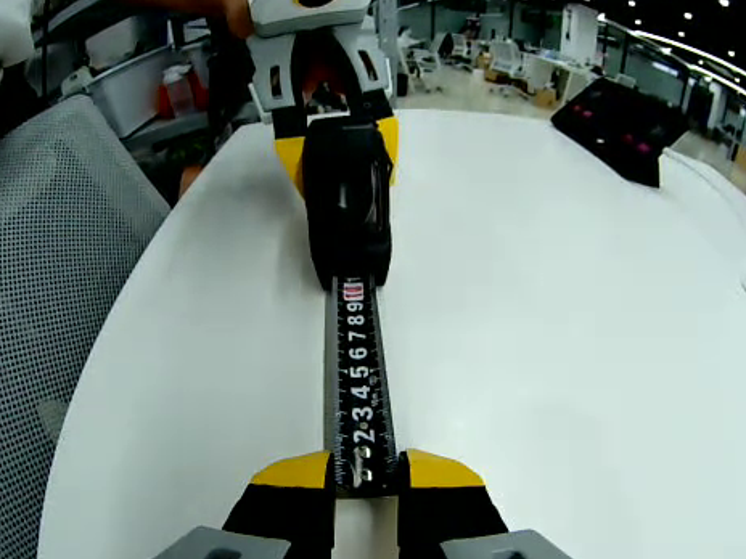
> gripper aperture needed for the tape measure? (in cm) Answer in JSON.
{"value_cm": 2.4}
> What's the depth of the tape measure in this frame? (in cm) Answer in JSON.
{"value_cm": 11.8}
